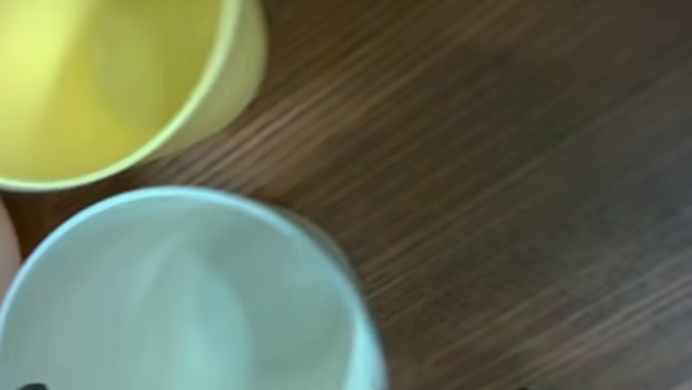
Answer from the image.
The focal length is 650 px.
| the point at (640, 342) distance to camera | 19.4 cm |
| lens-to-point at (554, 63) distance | 19.1 cm |
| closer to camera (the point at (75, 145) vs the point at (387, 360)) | The point at (75, 145) |
